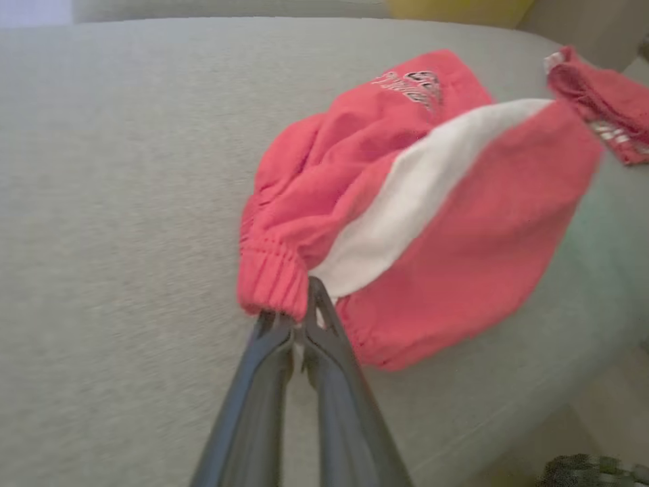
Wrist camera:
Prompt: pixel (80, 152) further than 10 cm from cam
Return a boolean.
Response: true

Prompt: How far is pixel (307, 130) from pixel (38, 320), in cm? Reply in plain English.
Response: Just about 17.6 cm.

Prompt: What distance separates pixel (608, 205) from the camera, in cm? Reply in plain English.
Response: Maybe 33.8 cm.

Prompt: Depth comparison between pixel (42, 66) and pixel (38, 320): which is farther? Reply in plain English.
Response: That would be pixel (42, 66).

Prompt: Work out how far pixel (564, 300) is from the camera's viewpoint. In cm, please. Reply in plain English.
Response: Pixel (564, 300) sits about 26.3 cm away.

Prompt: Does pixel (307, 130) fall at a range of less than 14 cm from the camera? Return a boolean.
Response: false

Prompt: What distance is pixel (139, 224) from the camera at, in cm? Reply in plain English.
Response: The depth is 18.8 cm.

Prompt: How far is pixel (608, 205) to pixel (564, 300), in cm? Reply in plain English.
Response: Straight line: 14.5 cm.

